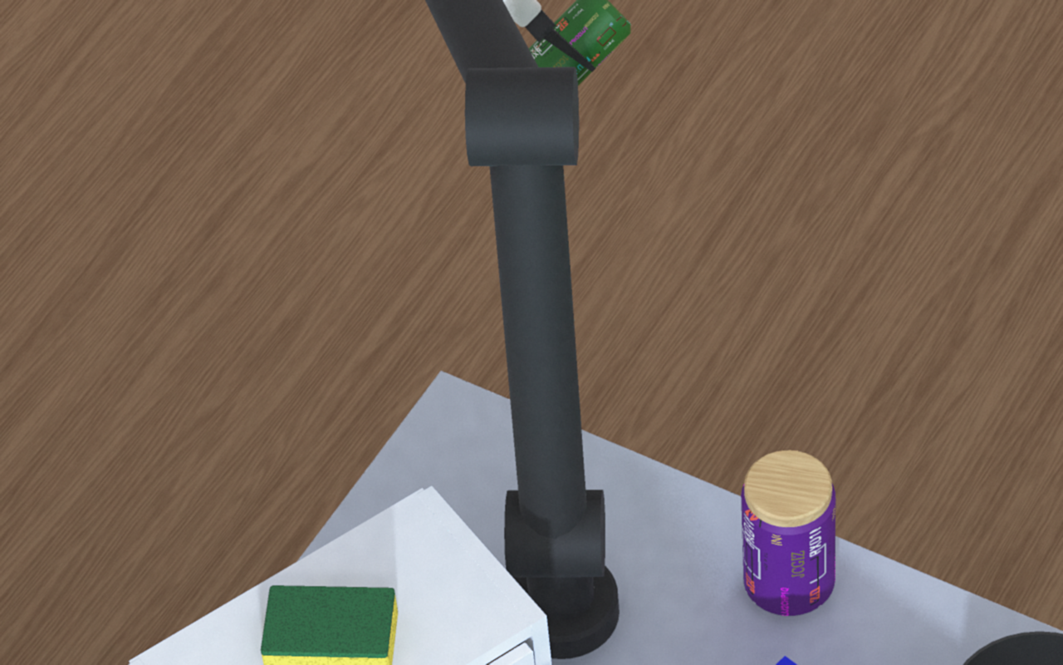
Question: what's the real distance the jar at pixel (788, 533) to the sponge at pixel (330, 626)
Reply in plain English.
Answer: Approximately 0.45 metres.

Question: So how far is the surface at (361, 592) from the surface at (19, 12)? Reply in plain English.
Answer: About 2.24 metres apart.

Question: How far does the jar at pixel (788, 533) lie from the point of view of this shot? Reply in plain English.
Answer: Estimated at 3.09 metres.

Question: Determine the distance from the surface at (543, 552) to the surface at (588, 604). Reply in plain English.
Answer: Around 0.11 metres, point to point.

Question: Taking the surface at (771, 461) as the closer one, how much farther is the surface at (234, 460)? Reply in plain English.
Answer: It's 1.30 metres farther away.

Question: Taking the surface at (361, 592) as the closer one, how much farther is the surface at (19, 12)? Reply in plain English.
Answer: 2.05 metres.

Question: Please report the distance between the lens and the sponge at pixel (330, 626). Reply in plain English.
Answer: Close to 2.90 metres.

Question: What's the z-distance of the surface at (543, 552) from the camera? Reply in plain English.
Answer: Roughly 3.07 metres.

